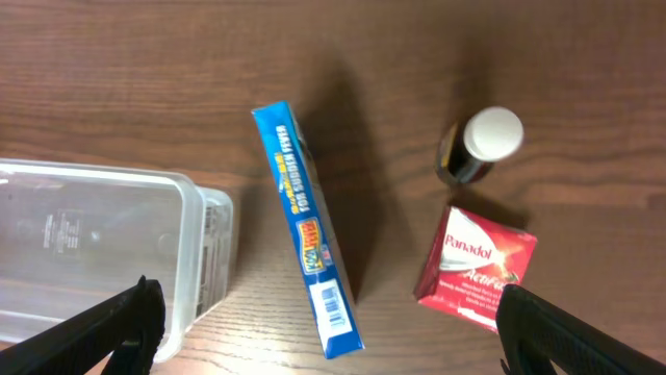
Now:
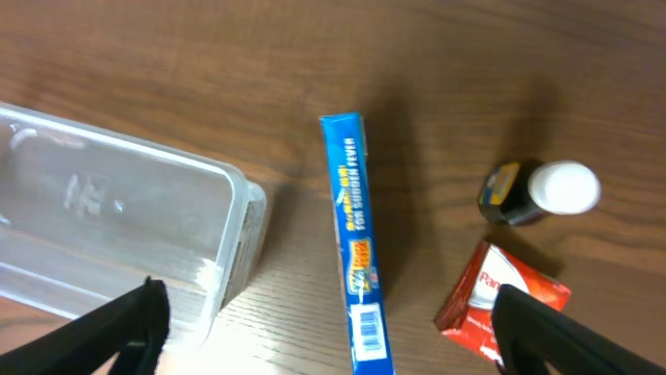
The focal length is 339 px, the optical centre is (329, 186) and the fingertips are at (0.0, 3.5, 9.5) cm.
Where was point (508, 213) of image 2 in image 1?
[457, 172]
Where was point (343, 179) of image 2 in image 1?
[281, 166]
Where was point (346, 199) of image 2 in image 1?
[286, 184]
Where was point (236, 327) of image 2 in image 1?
[226, 333]
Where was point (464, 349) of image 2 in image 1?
[444, 314]
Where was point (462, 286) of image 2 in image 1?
[434, 254]
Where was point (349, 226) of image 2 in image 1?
[294, 209]
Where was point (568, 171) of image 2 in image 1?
[490, 118]
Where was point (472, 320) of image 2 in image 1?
[445, 283]
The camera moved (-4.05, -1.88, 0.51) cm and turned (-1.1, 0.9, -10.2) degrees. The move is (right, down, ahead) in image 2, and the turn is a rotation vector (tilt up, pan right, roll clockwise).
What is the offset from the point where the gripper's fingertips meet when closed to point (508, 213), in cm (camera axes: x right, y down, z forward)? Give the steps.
Match in image 1: (457, 172)
Lens distortion: small
Without the rotation = (457, 172) rotated by (1.1, -0.9, 10.2) degrees = (452, 188)
Parallax in x = 452 - 508 = -56 px
Pixels from centre = 452 - 329 = 123 px
Depth = (focal length * move right - pixels from centre * move ahead) / parallax = (339 * (-4.05) - 123 * 0.51) / (-56) = (-1372.95 - 62.73) / (-56) = -1435.68 / (-56) = 25.6 cm
Right of the camera = (x - centre x) * depth / focal length = (508 - 329) * 25.6 / 339 = 13.5 cm
Down from the camera = (y - centre y) * depth / focal length = (213 - 186) * 25.6 / 339 = 2.0 cm
From the fingertips = (right, down, depth) - fingertips = (13.5, 2.0, 25.6) - (0.0, 3.5, 9.5) = (13.5, -1.5, 16.1) cm
If I closed now, would that point be between the fingertips? no
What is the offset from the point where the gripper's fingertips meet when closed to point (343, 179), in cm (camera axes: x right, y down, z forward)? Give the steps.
Match in image 1: (281, 166)
Lens distortion: small
Without the rotation = (281, 166) rotated by (1.1, -0.9, 10.2) degrees = (280, 151)
Parallax in x = 280 - 343 = -63 px
Pixels from centre = 280 - 329 = -49 px
Depth = (focal length * move right - pixels from centre * move ahead) / parallax = (339 * (-4.05) - (-49) * 0.51) / (-63) = (-1372.95 - (-24.99)) / (-63) = -1347.96 / (-63) = 21.4 cm
Right of the camera = (x - centre x) * depth / focal length = (343 - 329) * 21.4 / 339 = 0.9 cm
Down from the camera = (y - centre y) * depth / focal length = (179 - 186) * 21.4 / 339 = -0.4 cm
From the fingertips = (right, down, depth) - fingertips = (0.9, -0.4, 21.4) - (0.0, 3.5, 9.5) = (0.9, -3.9, 11.9) cm
If I closed now, would that point be between the fingertips? no
